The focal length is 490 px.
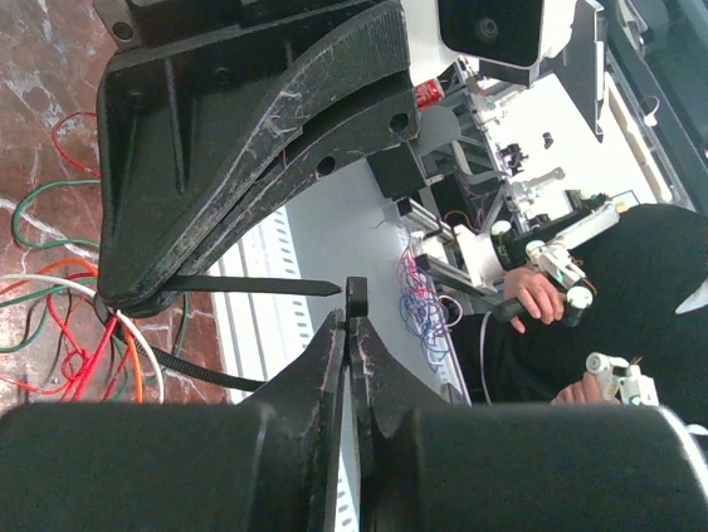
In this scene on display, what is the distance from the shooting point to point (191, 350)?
0.345 metres

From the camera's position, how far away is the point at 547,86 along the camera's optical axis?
10.851 feet

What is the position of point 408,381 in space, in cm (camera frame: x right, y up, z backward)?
(1.0, -2.1, -9.2)

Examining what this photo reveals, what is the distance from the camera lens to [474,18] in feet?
0.563

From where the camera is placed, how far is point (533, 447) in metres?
0.033

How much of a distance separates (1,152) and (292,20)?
0.218 meters

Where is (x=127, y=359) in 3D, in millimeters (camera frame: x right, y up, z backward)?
(-137, -56, -296)

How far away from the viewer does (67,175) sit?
305mm

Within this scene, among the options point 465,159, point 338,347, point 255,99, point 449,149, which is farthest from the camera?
point 465,159

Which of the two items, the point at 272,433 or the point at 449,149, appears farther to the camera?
the point at 449,149

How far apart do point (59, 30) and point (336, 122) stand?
0.293m

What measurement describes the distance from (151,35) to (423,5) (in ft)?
0.309

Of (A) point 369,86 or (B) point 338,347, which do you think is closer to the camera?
(B) point 338,347

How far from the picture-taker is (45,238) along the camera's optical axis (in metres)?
0.277

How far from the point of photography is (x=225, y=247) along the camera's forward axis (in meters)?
0.146

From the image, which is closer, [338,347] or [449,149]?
[338,347]

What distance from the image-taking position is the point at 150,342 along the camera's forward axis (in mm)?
315

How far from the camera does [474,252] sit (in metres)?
1.098

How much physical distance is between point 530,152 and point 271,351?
11.386 ft

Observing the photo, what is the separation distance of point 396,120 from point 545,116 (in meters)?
3.628

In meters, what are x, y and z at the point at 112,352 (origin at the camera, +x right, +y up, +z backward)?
(-0.143, -0.051, -0.289)

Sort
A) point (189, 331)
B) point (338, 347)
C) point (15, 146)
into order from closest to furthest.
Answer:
point (338, 347) → point (15, 146) → point (189, 331)

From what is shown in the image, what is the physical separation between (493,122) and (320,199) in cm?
291.9
